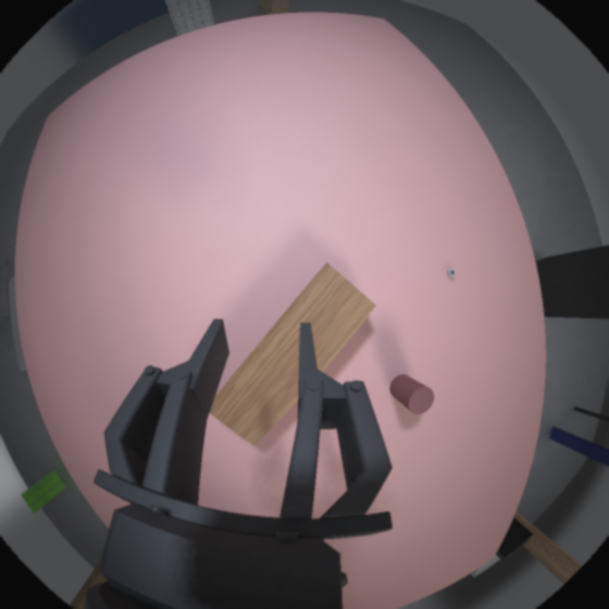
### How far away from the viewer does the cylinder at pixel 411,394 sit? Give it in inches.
About 7.6 in

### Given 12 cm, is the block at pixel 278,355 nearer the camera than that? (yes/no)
No

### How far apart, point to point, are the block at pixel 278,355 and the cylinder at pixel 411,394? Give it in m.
About 0.127 m

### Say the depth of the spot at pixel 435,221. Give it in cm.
About 24.4 cm

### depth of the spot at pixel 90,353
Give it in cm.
About 21.4 cm

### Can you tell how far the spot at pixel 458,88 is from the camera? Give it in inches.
About 47.1 in

